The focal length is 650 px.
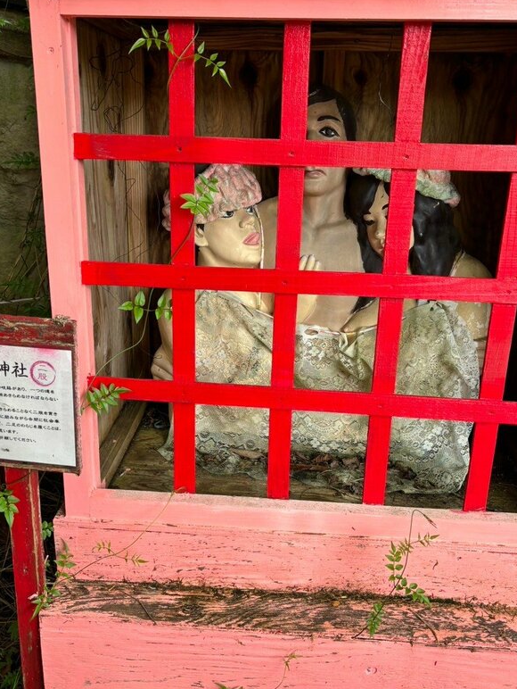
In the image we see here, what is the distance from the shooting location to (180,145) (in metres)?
1.45

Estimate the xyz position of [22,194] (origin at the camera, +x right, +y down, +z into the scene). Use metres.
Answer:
(-0.93, -0.59, 2.55)

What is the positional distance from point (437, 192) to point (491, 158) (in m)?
0.64

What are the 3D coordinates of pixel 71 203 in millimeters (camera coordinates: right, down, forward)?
(-428, -322, 1487)

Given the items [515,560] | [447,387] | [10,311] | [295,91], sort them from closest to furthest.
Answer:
[295,91], [515,560], [447,387], [10,311]

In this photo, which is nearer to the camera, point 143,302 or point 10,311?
point 143,302

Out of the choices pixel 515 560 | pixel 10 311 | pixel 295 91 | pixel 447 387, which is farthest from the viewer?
pixel 10 311

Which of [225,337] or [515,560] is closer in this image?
[515,560]

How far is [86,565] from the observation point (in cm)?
175

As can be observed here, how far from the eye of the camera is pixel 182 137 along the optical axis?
4.75 feet

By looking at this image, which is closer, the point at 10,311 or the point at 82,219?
the point at 82,219

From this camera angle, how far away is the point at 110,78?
2.02m

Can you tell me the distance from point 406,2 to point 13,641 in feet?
7.07

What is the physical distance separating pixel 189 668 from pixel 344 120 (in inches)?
66.8

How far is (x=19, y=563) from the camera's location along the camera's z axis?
1622 mm

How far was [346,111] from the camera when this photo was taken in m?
2.15

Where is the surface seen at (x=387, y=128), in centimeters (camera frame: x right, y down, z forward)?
(46, -78, 237)

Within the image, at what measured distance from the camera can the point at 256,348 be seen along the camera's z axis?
2.08m

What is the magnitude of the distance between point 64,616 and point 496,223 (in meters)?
1.93

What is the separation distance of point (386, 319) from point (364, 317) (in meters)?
0.58

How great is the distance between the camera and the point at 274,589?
1755mm

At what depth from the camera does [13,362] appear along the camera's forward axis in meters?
1.43

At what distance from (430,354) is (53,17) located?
1.36 metres
